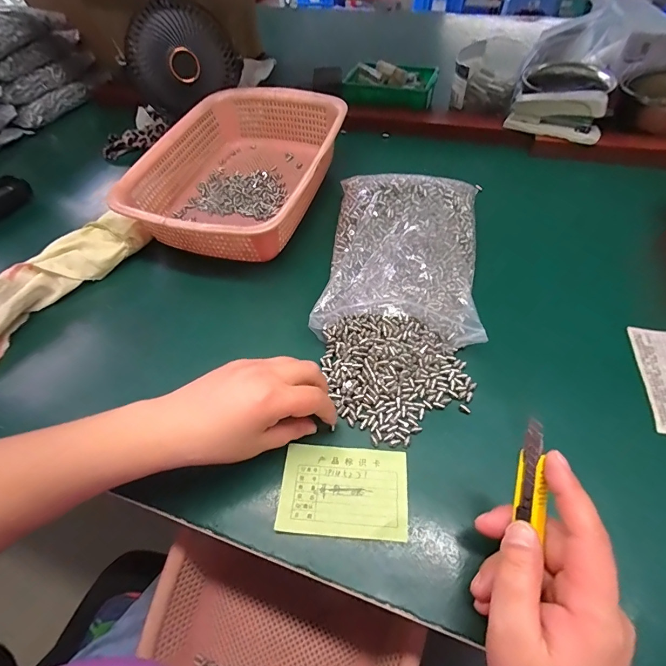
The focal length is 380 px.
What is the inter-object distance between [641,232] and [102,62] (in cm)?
104.4

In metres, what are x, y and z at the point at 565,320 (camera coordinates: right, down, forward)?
(0.417, -0.022, 0.678)

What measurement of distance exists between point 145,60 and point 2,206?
0.295m

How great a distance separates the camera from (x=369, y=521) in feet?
0.909

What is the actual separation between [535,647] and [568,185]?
657 millimetres

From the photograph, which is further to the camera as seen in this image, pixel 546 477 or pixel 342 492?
pixel 342 492

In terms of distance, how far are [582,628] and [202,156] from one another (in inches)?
24.87

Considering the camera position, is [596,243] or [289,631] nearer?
[289,631]

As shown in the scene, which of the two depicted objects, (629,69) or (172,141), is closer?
(172,141)

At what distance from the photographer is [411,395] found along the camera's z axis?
0.336 meters

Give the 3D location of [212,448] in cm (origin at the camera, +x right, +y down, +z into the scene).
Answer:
(-8.1, 7.8, 25.4)

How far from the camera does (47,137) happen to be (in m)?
0.740

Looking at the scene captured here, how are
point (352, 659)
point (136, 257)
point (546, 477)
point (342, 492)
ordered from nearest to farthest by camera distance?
point (546, 477), point (342, 492), point (352, 659), point (136, 257)

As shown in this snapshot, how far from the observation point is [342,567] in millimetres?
261

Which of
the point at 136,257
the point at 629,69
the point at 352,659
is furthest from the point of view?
the point at 629,69

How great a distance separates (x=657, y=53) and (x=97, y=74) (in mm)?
993

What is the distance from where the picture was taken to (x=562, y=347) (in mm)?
693

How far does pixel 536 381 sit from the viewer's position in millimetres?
733

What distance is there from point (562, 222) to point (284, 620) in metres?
0.704

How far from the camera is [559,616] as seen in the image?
18.9 centimetres

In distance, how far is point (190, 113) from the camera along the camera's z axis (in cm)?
53.1

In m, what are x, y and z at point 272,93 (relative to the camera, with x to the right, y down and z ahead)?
(-0.088, -0.349, 0.550)

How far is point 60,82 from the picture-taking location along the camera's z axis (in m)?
0.747
